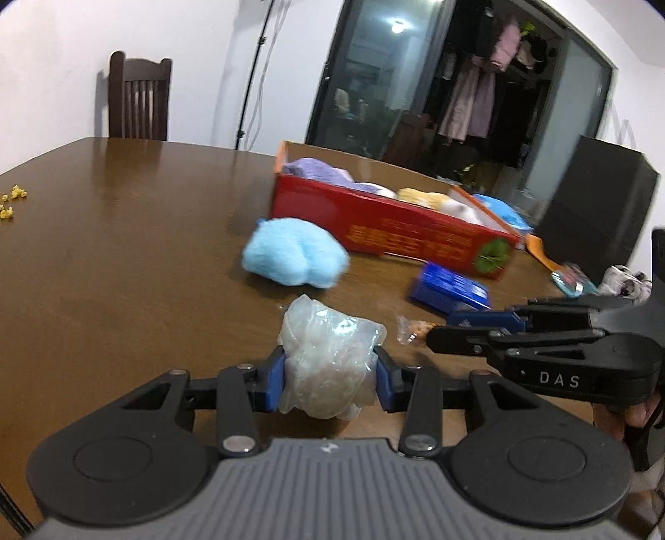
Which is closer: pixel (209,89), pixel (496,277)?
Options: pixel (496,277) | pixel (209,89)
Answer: pixel (496,277)
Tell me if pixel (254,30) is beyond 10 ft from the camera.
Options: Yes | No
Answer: No
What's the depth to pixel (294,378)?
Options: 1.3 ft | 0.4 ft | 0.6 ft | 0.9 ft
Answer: 0.4 ft
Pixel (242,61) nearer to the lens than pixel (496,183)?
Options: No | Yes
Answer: Yes
